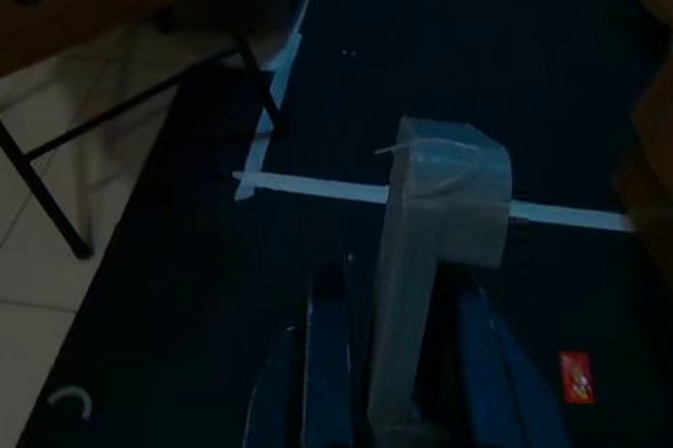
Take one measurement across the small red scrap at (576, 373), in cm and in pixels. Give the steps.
Physical span ≈ 6.4 cm
Edge pixels: (573, 352), (580, 402)
Span in the image = sqrt((580 - 573)^2 + (402 - 352)^2) = 50 px
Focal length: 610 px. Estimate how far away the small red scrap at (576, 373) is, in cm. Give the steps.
Distance from the camera = focal length * physical span / span in the image = 610 * 6.4 / 50 = 78.1 cm
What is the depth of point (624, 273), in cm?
87.9
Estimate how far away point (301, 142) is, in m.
1.05
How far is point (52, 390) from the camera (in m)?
0.80
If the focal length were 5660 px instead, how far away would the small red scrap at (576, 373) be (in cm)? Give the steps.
Distance from the camera = focal length * physical span / span in the image = 5660 * 6.4 / 50 = 724.5 cm
